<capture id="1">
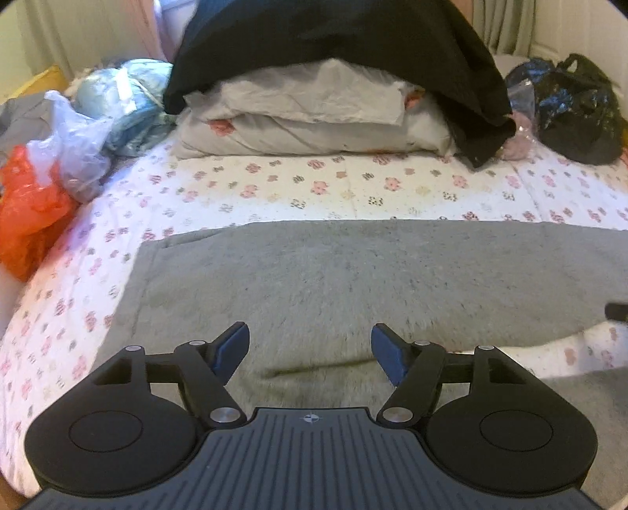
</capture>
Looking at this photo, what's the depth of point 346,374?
24.8 centimetres
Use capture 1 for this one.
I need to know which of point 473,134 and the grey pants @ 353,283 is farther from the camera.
Point 473,134
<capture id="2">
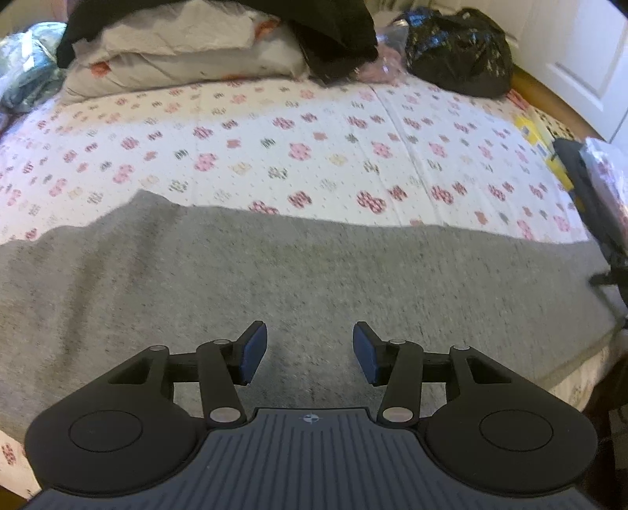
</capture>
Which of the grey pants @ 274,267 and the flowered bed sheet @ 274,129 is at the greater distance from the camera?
The flowered bed sheet
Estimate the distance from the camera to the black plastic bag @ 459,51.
46.9 centimetres
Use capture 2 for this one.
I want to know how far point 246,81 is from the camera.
44.8 centimetres
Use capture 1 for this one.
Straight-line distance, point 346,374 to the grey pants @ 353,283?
10.1 centimetres
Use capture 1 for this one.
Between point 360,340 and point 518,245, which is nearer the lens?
Point 360,340
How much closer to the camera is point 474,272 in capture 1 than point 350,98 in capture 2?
13.7 centimetres
